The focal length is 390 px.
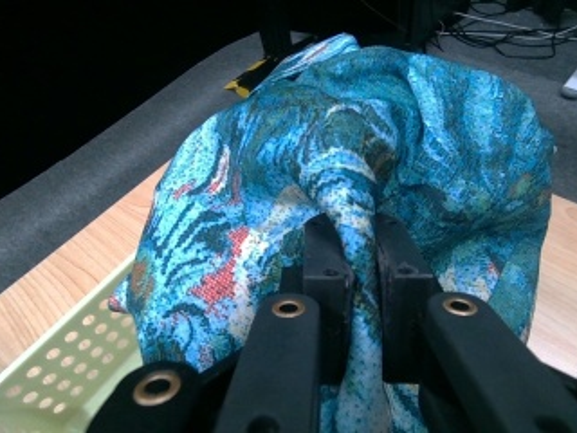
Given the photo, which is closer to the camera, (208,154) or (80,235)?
(208,154)

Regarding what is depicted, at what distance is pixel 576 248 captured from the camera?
0.337 metres

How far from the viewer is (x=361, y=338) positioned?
0.259 feet

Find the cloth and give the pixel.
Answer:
(402, 143)

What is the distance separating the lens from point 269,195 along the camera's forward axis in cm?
11.5

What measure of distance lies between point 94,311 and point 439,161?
272mm

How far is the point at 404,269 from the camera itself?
0.251 feet

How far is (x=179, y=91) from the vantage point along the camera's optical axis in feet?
5.557

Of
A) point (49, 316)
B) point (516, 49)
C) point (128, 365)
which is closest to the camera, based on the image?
point (128, 365)

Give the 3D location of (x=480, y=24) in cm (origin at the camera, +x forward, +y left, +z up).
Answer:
(173.9, -88.6, 88.6)

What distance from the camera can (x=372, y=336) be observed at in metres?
0.079

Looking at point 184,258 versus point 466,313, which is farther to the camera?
point 184,258

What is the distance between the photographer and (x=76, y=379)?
310mm

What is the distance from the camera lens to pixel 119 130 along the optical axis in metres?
1.587

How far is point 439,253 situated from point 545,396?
0.089 meters

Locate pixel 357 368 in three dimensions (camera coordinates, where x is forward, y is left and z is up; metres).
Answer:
(0.078, -0.014, -0.031)

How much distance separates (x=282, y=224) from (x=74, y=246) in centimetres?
39.8

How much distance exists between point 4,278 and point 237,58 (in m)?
1.231
